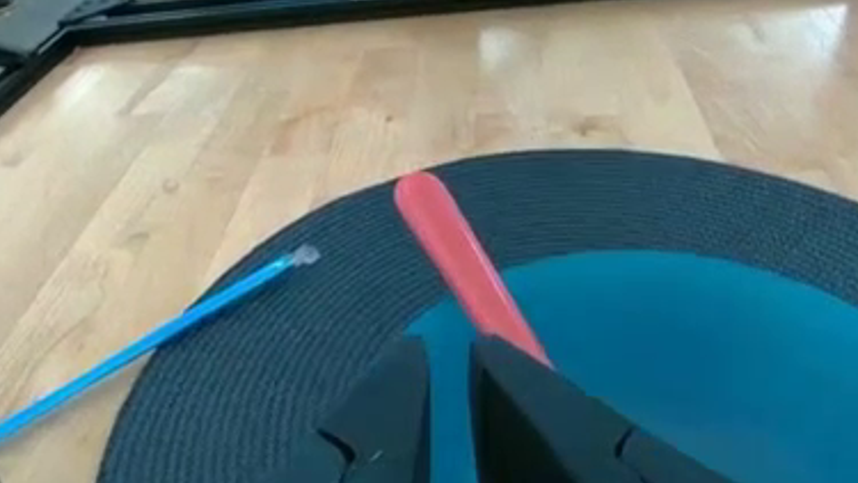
What's the approach distance from the fingertips to the thin blue stick at 303,255? Use a full sentence.
The approach depth from the fingertips to the thin blue stick at 303,255 is about 0.263 m.
Is the thin blue stick at 303,255 left or right of the gripper, and by how much? Use a full sentence.
Measured left/right from the fingertips, the thin blue stick at 303,255 sits 0.047 m left.
